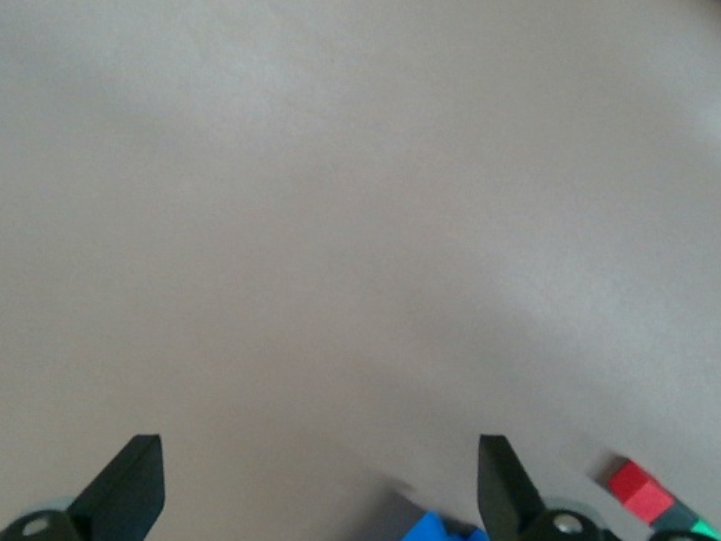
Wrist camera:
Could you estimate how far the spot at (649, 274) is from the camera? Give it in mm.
approx. 497 millimeters
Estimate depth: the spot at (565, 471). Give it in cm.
approx. 52.5 centimeters
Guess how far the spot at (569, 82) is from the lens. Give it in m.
approx. 0.464 meters
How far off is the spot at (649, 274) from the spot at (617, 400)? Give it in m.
approx. 0.124 meters
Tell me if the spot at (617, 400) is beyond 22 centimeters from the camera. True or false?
true
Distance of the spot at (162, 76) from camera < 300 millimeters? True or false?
false
